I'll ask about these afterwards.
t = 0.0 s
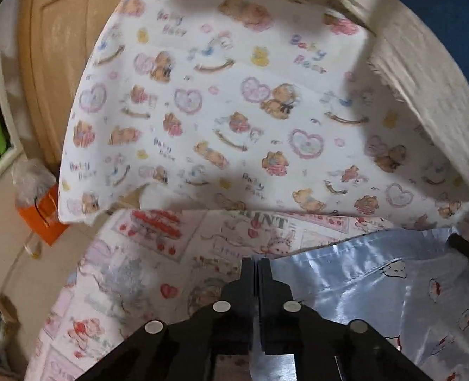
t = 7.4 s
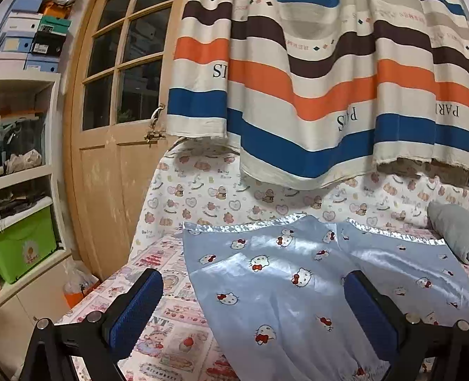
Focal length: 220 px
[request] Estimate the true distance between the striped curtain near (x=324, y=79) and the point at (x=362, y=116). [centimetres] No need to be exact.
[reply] 13
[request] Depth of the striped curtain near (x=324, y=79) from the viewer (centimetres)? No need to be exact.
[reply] 43
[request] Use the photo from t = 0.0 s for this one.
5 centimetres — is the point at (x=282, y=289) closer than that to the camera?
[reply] no
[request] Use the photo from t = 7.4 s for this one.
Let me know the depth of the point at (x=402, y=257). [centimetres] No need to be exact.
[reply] 29
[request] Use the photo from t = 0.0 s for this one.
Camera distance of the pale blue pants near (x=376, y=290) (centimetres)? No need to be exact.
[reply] 13
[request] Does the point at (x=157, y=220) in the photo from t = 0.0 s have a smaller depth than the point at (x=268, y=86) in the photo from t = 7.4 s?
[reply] yes
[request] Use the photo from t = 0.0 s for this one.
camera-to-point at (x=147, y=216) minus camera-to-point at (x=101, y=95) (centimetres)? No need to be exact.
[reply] -5
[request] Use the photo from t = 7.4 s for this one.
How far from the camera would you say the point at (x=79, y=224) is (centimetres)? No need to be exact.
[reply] 100
